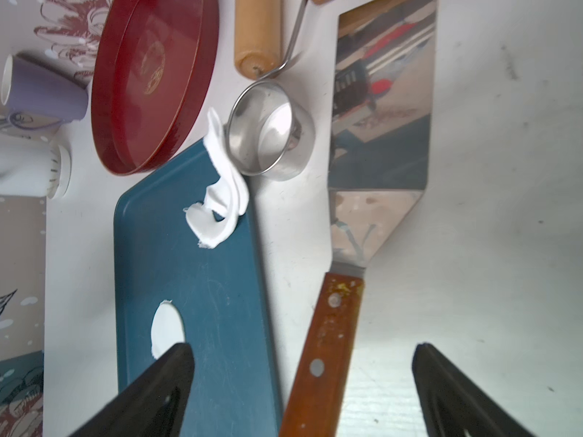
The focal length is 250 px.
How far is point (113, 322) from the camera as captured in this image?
389 mm

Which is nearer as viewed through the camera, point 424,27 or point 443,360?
point 443,360

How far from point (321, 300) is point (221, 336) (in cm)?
14.9

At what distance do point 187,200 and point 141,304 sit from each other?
6.02 inches

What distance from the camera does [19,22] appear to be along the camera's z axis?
420mm

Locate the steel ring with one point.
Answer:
(273,128)

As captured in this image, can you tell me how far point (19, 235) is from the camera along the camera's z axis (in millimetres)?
646

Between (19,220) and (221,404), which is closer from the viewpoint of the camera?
(221,404)

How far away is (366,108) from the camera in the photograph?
0.178 m

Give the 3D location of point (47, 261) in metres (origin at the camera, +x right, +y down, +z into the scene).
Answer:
(-0.576, 0.095, 0.609)

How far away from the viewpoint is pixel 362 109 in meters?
0.179

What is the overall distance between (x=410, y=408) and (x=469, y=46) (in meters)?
0.211

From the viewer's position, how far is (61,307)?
20.79 inches

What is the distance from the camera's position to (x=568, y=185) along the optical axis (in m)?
0.115

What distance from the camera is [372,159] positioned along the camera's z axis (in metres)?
0.173

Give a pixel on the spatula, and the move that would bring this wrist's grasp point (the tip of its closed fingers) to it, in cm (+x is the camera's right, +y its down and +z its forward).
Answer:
(342, 288), offset (2.3, -1.5, 3.5)

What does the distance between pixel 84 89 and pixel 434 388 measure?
0.738 metres

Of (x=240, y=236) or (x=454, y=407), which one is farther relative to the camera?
(x=240, y=236)

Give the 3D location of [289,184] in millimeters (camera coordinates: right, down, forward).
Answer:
(-1, -28, 212)
